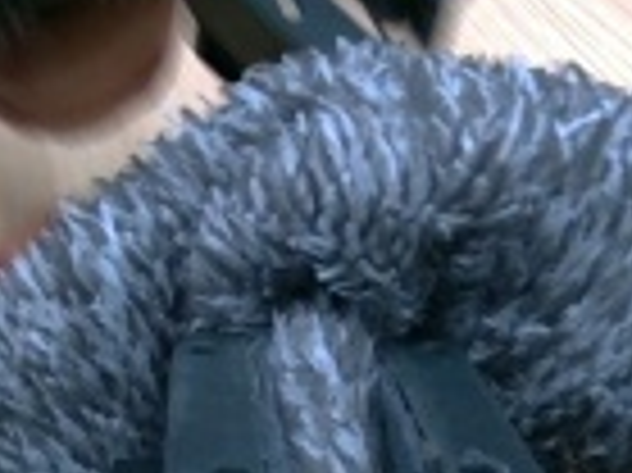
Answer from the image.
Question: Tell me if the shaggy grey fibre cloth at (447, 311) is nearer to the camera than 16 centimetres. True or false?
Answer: true

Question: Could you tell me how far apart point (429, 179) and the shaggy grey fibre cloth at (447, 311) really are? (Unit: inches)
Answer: 0.5 inches

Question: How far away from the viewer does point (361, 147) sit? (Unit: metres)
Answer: 0.097 metres

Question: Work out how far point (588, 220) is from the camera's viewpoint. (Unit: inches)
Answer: 3.9 inches

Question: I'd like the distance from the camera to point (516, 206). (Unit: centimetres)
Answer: 9.8 centimetres

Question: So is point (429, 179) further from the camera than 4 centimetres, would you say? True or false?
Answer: true

